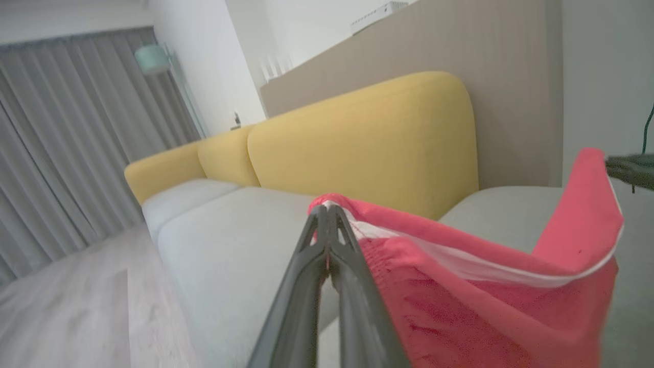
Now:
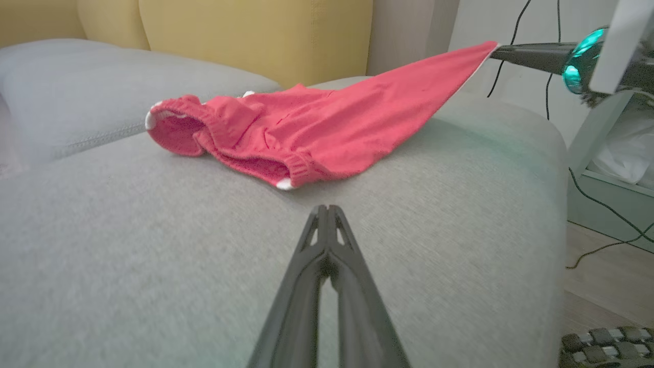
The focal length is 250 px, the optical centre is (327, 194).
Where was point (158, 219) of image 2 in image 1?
out of view
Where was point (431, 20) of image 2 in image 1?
[546, 113]
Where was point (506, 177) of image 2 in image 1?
out of view
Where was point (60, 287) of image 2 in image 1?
out of view
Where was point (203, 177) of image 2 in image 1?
out of view
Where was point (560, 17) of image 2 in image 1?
out of view
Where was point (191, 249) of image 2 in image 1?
out of view
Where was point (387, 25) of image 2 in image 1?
[490, 127]
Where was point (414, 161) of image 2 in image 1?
out of view
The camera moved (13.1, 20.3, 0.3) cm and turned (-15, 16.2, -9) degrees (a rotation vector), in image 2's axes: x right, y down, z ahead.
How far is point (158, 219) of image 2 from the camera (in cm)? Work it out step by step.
In image 1: out of view, so can't triangulate
Depth by eye: about 18.8 cm
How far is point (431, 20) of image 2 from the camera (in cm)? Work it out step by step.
In image 1: (546, 113)
Lens distortion: too large to triangulate
Depth by eye: about 73.4 cm
